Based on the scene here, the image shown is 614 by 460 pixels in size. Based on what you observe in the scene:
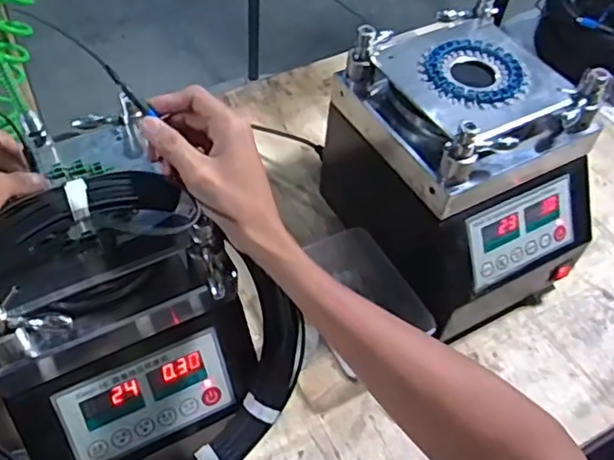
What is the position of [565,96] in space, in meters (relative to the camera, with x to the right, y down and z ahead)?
(0.277, -0.144, 0.668)

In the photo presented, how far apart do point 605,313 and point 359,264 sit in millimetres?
330

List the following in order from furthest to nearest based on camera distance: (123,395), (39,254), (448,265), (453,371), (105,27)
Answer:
(105,27), (448,265), (123,395), (39,254), (453,371)

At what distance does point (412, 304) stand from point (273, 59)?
4.673 ft

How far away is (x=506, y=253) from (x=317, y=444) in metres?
0.304

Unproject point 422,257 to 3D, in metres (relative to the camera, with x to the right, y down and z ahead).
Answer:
(0.131, 0.032, 0.698)

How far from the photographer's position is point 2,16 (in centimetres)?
77.7

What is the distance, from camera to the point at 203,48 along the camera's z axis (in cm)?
242.5

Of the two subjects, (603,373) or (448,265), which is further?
(603,373)

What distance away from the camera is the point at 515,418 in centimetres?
41.3

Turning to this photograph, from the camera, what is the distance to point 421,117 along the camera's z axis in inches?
26.28

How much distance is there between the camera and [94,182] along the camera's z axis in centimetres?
47.0

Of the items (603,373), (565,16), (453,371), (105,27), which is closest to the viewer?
(453,371)

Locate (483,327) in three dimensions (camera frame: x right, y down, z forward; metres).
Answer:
(0.228, 0.126, 0.801)

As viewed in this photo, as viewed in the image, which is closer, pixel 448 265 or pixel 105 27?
pixel 448 265

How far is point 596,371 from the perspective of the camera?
2.518 ft

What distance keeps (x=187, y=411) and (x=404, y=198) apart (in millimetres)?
327

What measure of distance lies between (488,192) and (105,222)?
0.393 m

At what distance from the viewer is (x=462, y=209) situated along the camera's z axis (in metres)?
0.638

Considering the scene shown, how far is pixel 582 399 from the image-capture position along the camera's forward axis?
74.2 centimetres

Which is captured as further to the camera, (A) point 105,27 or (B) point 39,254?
(A) point 105,27

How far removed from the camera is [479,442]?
408 mm

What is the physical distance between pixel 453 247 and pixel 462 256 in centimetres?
1.7
